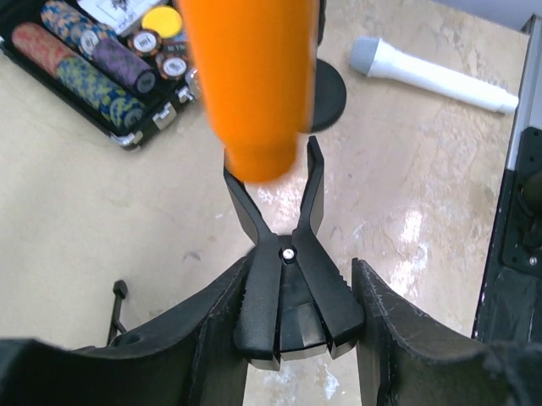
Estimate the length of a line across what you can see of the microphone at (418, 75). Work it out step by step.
Actual size: about 23.3 cm
Edges: (352, 48), (509, 113)
Size in the image = sqrt((509 - 352)^2 + (113 - 48)^2) = 170 px
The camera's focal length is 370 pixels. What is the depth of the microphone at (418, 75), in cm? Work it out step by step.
Distance = focal length * actual size / size in the image = 370 * 23.3 / 170 = 50.7 cm
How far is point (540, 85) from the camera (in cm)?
52.4
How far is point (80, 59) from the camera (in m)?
0.421
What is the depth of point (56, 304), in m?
0.385
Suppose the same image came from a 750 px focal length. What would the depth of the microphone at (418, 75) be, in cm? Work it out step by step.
Distance = focal length * actual size / size in the image = 750 * 23.3 / 170 = 102.8 cm
